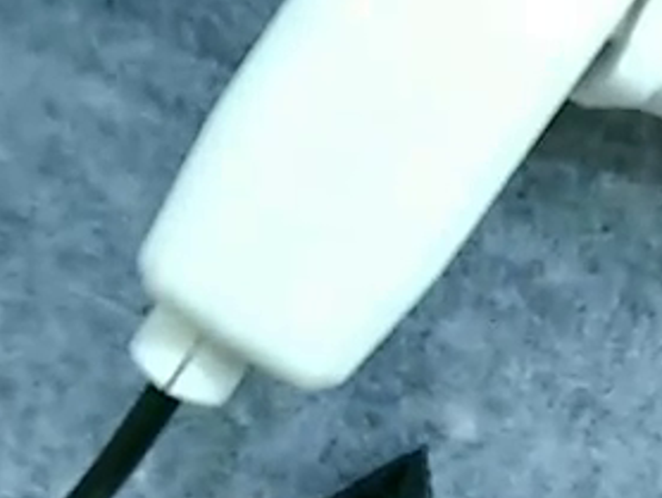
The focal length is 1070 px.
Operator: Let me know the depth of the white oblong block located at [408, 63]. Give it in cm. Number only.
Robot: 8
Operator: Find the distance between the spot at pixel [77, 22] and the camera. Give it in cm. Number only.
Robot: 11
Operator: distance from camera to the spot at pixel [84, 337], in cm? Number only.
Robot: 12
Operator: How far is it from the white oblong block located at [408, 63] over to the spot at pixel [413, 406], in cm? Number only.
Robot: 5
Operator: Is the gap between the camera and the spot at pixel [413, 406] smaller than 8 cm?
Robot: No.
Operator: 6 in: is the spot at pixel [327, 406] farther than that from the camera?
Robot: No.
